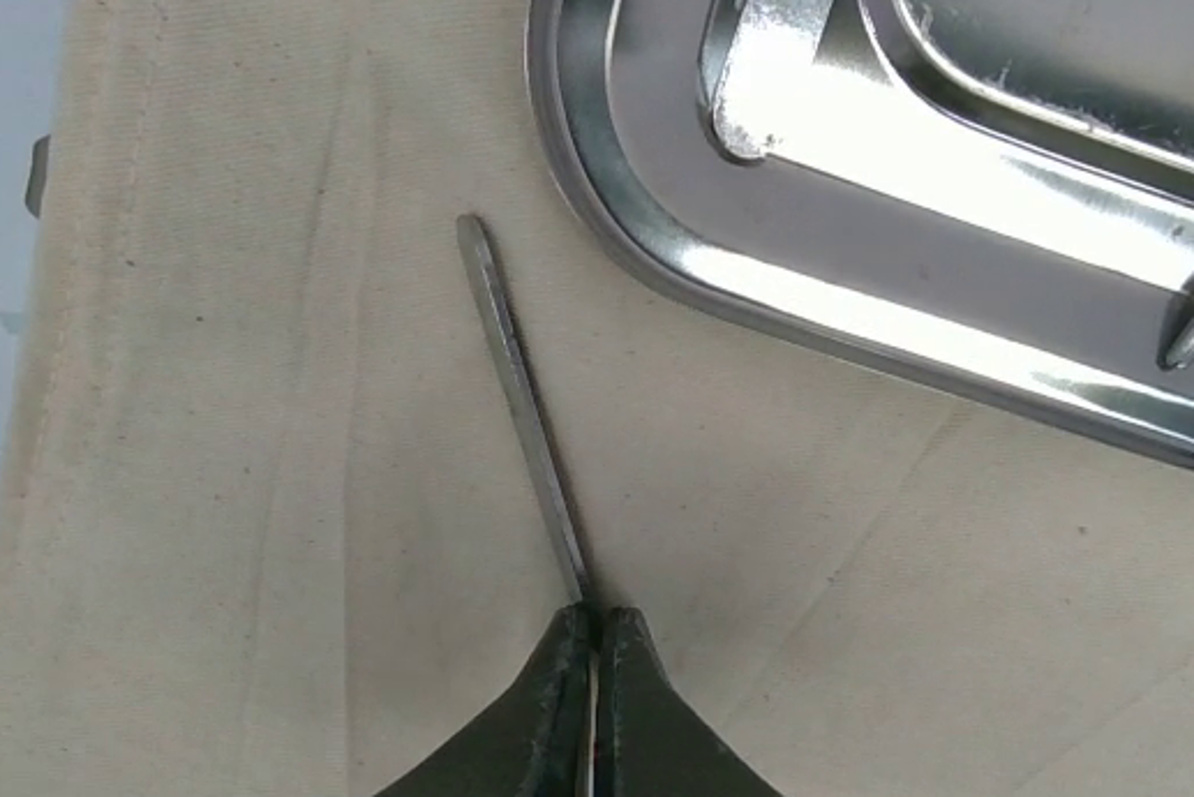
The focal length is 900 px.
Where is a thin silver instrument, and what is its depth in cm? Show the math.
Position in the image: (488, 282)
Opposite edges: (467, 217), (585, 598)
Size in the image = √((585 - 467)² + (598 - 217)²) = 399 px
Real size ≈ 6.3 cm
Depth = focal length · real size / size in the image = 900 · 6.3 / 399 = 14.2 cm
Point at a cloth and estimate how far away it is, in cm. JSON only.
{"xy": [273, 569], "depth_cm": 14.9}
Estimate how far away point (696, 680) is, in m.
0.155
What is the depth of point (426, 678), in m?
0.156
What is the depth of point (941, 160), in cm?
12.6
